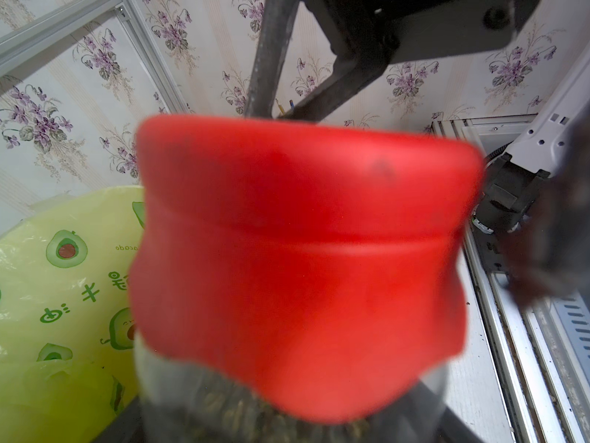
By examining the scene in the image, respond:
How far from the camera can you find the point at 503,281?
1.411ft

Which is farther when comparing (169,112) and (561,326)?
(169,112)

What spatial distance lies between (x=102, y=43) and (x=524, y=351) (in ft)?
3.141

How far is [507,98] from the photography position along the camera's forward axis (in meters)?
0.622

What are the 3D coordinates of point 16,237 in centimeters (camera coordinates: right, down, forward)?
(-27.9, 1.5, 23.7)

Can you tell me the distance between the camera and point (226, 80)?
678 millimetres

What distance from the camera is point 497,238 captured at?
463 mm

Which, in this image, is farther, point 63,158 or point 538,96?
point 538,96

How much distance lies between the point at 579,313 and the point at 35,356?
70.8 cm

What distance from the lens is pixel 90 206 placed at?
9.92 inches

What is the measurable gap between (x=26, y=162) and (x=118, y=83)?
0.270m

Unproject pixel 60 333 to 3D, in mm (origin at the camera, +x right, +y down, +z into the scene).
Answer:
(-264, 118, 271)

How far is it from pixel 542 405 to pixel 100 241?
58.5cm

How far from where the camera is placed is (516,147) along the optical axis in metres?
0.373

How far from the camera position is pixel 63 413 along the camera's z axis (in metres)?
0.237

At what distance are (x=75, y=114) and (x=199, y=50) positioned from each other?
323 millimetres

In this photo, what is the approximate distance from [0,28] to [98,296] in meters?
0.453

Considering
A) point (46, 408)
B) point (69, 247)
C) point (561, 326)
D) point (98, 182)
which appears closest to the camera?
point (46, 408)

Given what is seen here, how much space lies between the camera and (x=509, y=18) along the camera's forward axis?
0.085 m

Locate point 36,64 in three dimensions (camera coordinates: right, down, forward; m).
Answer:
(-0.465, -0.264, 0.425)

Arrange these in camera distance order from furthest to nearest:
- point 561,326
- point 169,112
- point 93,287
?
point 169,112 → point 561,326 → point 93,287

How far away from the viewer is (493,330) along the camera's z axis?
39.5 centimetres

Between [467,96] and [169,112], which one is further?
[169,112]
